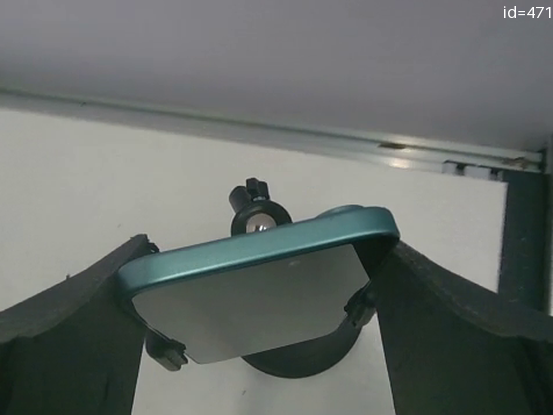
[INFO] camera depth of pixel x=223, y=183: 437 mm
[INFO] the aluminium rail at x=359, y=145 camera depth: 439 mm
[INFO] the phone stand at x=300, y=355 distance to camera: 347 mm
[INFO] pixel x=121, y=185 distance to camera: 459 mm
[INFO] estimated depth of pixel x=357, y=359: 363 mm
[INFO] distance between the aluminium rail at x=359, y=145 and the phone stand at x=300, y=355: 204 mm
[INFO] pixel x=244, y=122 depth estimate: 468 mm
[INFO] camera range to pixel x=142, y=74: 462 mm
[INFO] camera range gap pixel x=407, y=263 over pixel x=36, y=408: 42 mm
